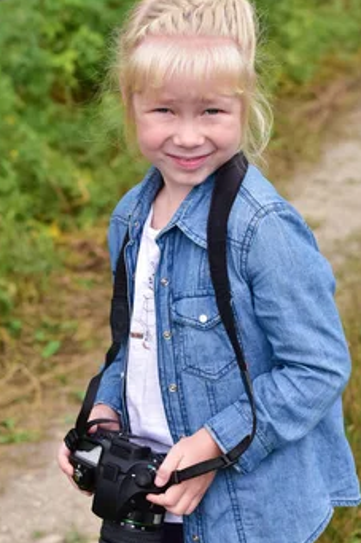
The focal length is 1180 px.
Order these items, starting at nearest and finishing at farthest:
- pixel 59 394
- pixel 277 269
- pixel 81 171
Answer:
pixel 277 269
pixel 59 394
pixel 81 171

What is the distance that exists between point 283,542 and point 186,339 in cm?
41

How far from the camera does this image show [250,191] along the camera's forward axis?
206 centimetres

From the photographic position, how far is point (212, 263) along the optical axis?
2041 millimetres

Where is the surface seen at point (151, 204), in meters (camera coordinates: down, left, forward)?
(-0.13, 0.05, 2.25)

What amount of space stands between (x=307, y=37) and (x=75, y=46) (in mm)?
2012

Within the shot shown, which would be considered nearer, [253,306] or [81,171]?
[253,306]

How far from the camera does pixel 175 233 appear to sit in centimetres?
212

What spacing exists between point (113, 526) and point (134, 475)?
13 centimetres

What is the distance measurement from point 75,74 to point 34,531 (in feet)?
9.70

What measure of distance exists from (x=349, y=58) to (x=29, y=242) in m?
3.32

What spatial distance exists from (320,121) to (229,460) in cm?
515

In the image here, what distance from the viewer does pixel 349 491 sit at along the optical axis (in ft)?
7.45

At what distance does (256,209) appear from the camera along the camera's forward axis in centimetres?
204

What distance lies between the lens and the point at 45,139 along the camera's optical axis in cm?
569

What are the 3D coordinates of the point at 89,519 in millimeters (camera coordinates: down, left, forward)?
(843, 308, 3995)

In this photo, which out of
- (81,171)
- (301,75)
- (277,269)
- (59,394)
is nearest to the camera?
(277,269)

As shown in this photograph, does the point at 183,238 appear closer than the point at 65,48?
Yes

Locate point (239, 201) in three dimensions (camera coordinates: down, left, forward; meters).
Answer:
(-0.12, -0.10, 2.06)

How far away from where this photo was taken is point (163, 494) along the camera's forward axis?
6.75ft

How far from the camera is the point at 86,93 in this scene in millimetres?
6261

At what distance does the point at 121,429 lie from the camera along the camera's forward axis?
7.70ft

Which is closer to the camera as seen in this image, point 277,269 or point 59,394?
point 277,269
